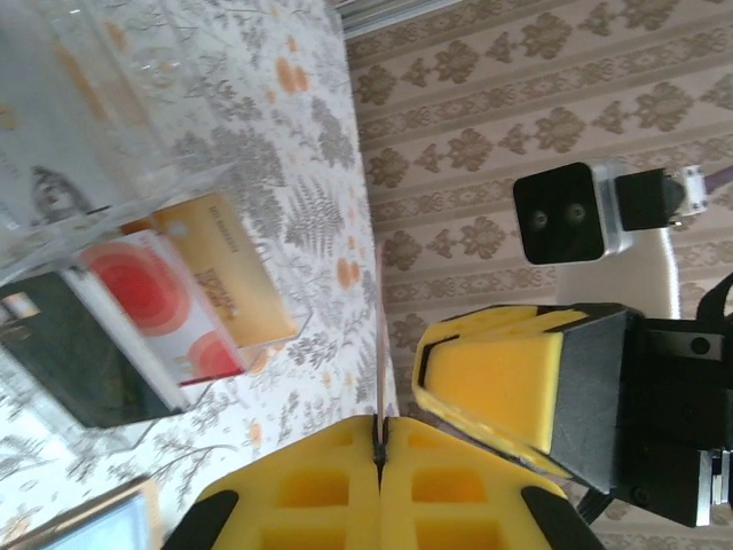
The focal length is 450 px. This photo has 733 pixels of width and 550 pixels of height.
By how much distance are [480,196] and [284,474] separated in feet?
2.22

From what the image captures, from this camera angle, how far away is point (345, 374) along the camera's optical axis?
53.6 cm

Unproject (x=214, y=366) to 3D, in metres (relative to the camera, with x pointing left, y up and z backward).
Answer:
(0.081, -0.047, -0.230)

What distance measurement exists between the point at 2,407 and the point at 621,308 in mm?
259

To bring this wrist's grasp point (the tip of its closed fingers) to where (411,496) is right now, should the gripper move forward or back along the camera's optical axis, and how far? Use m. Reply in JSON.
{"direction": "back", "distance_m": 0.032}

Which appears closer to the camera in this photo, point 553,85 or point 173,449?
point 173,449

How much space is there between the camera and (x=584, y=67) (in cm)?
63.8

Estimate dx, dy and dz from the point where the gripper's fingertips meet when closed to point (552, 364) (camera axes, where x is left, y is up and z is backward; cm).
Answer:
(-5.1, 0.9, -3.5)

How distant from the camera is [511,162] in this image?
682 millimetres

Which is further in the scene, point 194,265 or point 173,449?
point 173,449

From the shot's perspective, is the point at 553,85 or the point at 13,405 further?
the point at 553,85

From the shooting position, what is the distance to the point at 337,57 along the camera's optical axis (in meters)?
0.65

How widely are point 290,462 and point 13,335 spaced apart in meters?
0.19

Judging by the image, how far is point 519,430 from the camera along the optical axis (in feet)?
0.41

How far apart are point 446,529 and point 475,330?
3.99 inches

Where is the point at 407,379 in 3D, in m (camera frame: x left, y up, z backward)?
(-0.063, -0.180, -0.772)

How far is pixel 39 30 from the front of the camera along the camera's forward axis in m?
0.15

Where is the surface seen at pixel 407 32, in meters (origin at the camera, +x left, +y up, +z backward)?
(-0.060, 0.399, -0.729)

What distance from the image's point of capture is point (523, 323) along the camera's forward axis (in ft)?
0.50

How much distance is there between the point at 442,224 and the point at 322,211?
0.847 ft

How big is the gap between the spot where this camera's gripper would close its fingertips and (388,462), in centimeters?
2.4

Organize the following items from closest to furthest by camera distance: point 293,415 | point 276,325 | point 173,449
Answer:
point 276,325
point 173,449
point 293,415

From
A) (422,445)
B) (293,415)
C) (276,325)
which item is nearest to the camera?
(422,445)

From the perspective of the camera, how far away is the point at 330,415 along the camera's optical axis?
19.11 inches

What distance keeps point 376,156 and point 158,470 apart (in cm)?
60.4

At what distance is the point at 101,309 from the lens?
0.18m

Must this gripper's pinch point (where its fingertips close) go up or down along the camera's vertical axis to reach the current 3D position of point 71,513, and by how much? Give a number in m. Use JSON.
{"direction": "down", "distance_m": 0.082}
